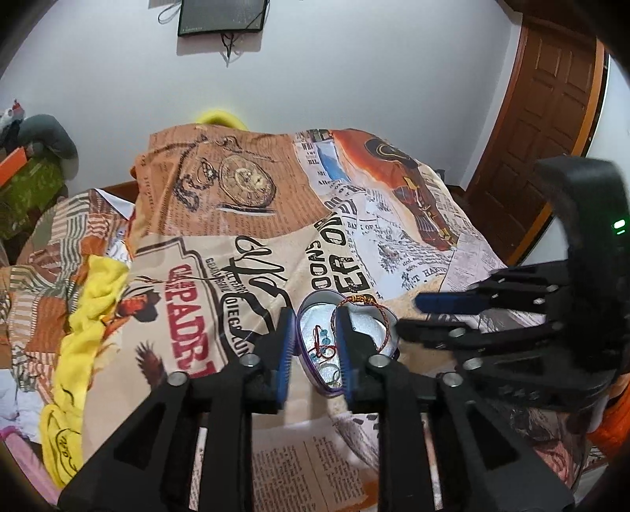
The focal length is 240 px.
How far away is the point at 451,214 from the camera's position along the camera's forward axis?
0.509 m

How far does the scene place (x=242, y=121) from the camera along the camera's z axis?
3.591 feet

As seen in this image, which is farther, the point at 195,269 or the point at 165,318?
the point at 195,269

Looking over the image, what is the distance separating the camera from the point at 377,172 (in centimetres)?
59.2

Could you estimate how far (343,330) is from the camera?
3.83 inches

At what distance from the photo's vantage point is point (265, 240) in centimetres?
41.6

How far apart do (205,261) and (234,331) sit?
7.30 inches

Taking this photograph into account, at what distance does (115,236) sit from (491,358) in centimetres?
65.4

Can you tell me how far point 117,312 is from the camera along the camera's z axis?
19.0 centimetres

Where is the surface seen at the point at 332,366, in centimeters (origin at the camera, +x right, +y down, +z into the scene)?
(1.5, 9.9, 19.7)

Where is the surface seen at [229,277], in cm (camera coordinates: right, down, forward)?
(-11.1, 3.0, 29.7)

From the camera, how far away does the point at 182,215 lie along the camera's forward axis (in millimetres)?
366

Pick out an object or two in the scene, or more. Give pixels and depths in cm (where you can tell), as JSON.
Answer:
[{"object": "yellow cloth", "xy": [91, 299]}, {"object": "red-and-gold thread bracelet", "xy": [388, 321]}, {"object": "wooden door", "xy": [551, 102]}, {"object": "bedspread", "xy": [221, 221], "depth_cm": 38.9}, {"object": "purple heart-shaped tin", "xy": [305, 315], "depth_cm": 22.8}]

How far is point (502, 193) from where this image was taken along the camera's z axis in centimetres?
148.3

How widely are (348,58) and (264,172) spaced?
1022mm

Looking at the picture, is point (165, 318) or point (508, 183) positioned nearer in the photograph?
point (165, 318)

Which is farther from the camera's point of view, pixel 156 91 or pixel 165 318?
pixel 156 91

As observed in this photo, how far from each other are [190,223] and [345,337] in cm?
36.7
